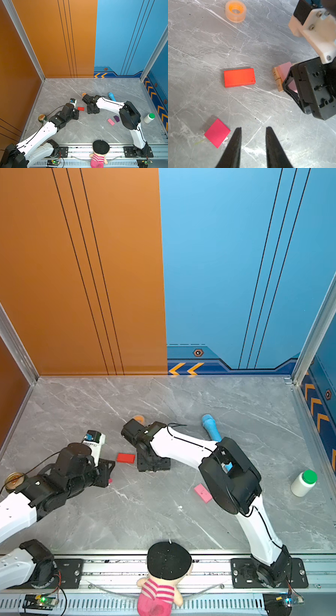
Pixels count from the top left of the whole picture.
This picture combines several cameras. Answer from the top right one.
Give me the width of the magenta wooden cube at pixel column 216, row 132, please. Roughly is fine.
3 centimetres

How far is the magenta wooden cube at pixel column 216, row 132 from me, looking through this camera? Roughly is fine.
18 centimetres

